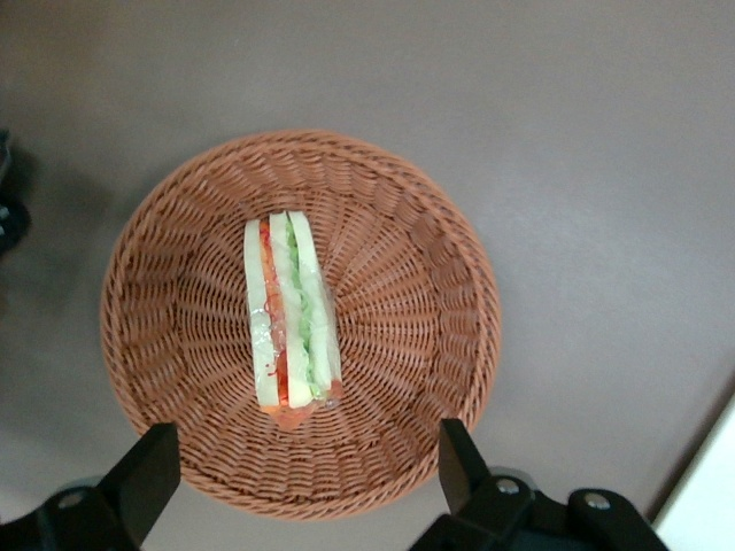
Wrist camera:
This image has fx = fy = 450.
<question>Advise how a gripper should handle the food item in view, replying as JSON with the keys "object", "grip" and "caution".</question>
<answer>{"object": "wrapped sandwich", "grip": "close gently across its narrow width", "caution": "avoid squeezing hard, as the soft bread and filling could be crushed"}</answer>
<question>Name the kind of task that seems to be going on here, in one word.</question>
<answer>Picking</answer>
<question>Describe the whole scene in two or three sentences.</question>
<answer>A round, brown woven basket sits on a plain grey surface with a wrapped sandwich inside it, showing white bread with red and green fillings. Two black gripper fingers reach in from the bottom of the view. Part of a dark object shows at the left edge, and a pale, bright area is visible in the lower right corner.</answer>
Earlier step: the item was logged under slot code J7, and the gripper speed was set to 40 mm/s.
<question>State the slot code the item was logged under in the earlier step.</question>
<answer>Slot code J7</answer>
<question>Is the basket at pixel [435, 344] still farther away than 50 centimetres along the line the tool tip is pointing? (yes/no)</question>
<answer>No.</answer>
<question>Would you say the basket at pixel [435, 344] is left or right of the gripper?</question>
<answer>Right.</answer>
